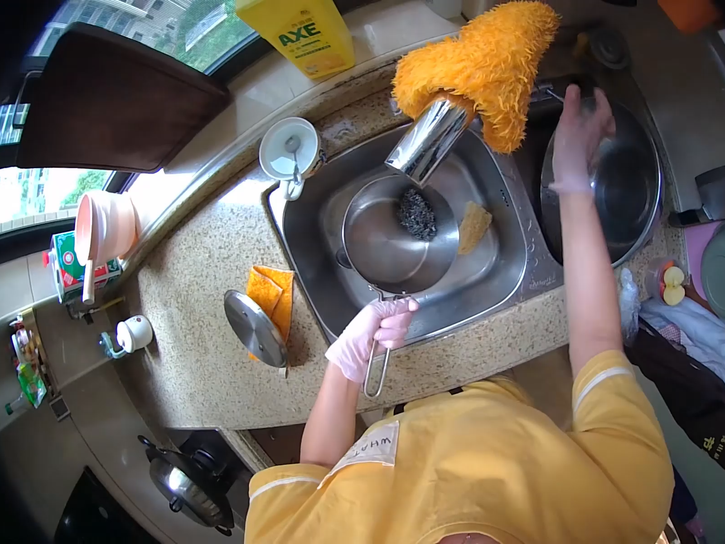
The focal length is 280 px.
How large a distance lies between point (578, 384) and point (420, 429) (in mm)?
197

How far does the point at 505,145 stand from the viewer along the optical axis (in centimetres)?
14.6

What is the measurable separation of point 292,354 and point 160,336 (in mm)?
495

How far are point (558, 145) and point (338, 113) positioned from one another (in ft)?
1.18

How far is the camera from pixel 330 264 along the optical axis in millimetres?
667

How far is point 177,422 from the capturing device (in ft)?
2.52

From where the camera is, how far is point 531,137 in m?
0.49

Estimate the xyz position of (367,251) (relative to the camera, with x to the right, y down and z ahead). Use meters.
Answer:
(0.009, -0.036, 0.505)

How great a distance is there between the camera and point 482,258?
605mm

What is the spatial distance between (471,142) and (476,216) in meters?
0.17

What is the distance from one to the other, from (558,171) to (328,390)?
0.42 metres

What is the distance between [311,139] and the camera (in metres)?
0.42

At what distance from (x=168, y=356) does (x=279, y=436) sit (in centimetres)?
47.2

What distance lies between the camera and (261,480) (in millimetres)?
277

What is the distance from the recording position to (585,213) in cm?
23.7

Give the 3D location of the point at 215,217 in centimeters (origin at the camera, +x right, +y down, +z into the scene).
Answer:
(-31.8, -11.7, 53.0)

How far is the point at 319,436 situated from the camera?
0.35 metres

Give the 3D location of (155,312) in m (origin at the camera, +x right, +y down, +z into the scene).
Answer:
(-0.621, 0.114, 0.653)
